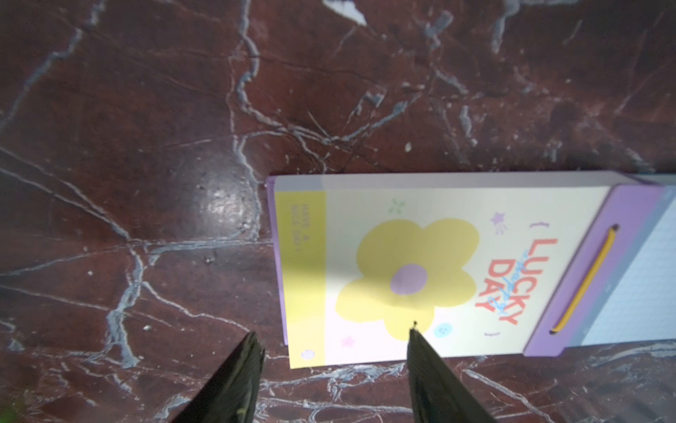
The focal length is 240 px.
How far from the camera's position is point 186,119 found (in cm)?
8.3

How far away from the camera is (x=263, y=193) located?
9.6 cm

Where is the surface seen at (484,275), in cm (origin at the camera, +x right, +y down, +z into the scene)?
(6.6, 2.7, 10.3)

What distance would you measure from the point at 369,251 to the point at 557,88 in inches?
3.54

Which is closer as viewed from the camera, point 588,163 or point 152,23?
point 152,23

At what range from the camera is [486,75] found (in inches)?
3.33

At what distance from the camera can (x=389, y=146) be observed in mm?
92

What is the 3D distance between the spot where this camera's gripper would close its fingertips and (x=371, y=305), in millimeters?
23

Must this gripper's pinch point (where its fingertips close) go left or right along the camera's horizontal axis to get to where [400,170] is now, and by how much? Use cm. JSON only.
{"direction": "right", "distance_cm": 2.7}

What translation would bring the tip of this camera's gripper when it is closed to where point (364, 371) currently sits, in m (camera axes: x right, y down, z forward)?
(0.020, 0.046, 0.056)

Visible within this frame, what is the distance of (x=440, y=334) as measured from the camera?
0.119m

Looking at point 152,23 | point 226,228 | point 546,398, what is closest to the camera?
point 152,23

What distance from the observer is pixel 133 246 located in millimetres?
102

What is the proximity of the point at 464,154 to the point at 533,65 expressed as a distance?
1.37 inches

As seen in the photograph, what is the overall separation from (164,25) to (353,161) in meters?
0.072

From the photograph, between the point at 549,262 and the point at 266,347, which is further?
the point at 266,347

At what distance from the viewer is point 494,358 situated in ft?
0.513

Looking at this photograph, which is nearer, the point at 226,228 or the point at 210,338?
the point at 226,228

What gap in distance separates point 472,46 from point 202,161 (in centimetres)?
10.3

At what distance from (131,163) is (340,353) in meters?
0.120

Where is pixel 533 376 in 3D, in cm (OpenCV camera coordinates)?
(14.4, 11.3, 17.0)

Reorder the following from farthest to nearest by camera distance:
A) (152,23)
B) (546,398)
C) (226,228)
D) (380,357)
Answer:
(546,398)
(380,357)
(226,228)
(152,23)

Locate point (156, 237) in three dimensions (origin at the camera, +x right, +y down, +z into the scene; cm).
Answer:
(-7.5, 1.2, 10.1)

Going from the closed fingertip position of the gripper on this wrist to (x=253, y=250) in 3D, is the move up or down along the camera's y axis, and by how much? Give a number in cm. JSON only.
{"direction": "up", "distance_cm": 3.3}

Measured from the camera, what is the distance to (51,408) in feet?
0.465

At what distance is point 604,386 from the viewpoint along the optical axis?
0.599 feet

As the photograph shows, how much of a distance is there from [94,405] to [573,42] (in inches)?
11.37
